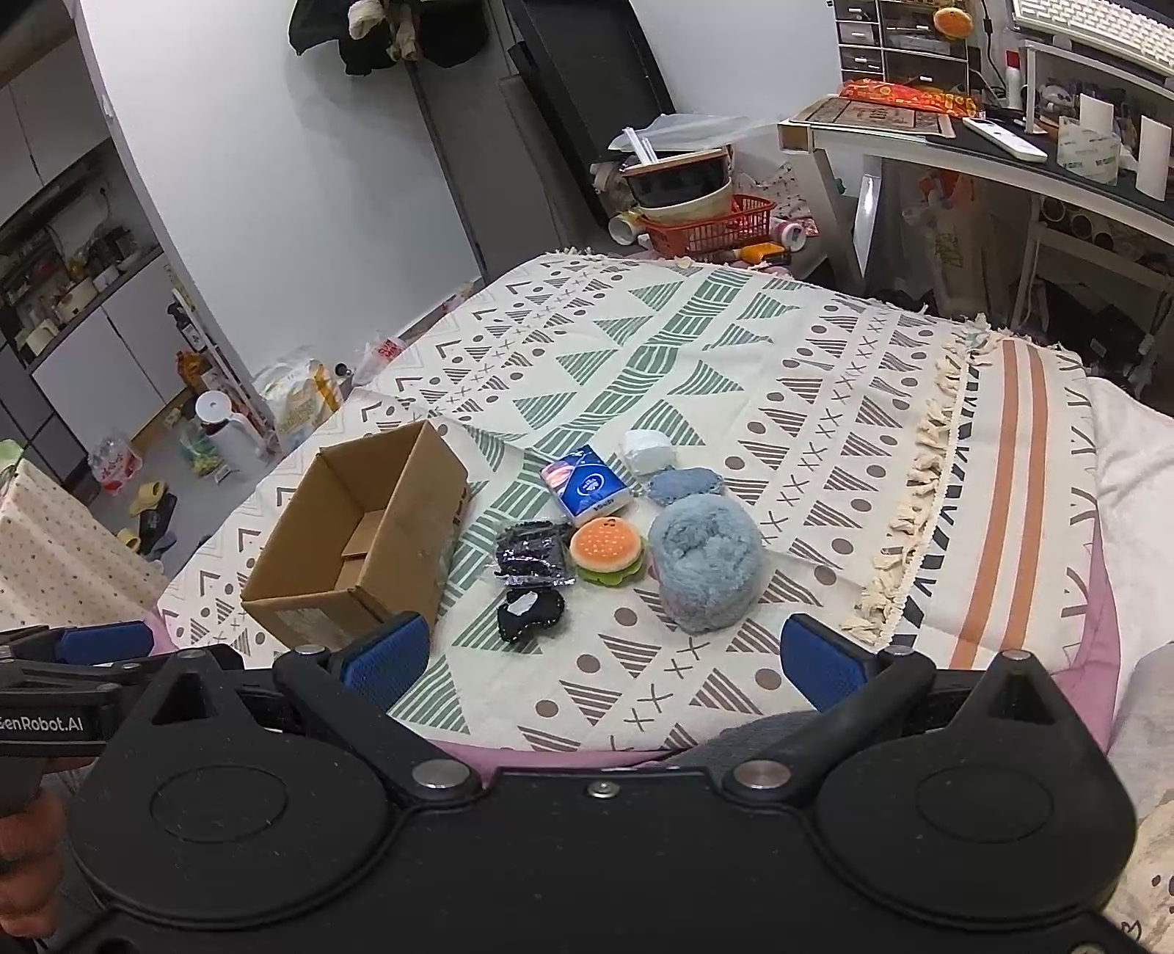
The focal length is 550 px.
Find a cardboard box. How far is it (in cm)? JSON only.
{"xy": [344, 534], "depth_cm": 54.3}
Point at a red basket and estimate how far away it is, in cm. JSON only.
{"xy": [748, 227], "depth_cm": 75.9}
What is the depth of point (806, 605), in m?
0.364
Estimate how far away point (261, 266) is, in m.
1.262
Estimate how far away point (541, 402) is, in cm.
62.4
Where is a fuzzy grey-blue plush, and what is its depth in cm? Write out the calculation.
Pixel: (703, 541)
Edges: (693, 495), (725, 626)
Apparent size = √((725 - 693)² + (626 - 495)²) = 135 px
Actual size ≈ 9.5 cm
Depth = focal length × actual size / apparent size = 550 × 9.5 / 135 = 38.7 cm
